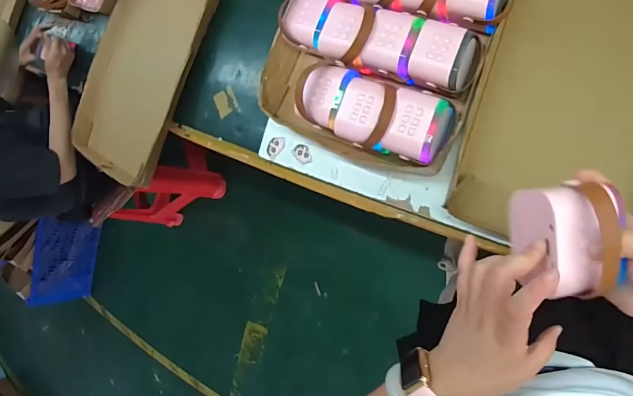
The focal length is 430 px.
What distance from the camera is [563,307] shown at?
436 mm

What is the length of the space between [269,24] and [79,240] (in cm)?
158.4

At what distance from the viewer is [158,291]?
1.75 m

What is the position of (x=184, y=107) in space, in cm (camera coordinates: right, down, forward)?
(-27.5, -17.7, 82.7)

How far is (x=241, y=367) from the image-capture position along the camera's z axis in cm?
154.8

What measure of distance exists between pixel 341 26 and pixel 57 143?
0.79 meters

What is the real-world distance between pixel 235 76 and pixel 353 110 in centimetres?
31.5

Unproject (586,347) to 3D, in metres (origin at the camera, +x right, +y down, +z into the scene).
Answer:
(0.272, 0.162, 0.358)

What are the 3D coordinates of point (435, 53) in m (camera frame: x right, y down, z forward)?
(0.149, -0.190, 0.515)

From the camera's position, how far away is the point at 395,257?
137.8cm

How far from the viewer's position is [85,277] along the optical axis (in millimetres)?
1863

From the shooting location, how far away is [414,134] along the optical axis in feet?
1.73

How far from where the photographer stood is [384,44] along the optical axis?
0.55m

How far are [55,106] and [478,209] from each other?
1.01 m

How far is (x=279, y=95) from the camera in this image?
0.69 m

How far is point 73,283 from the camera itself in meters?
1.80
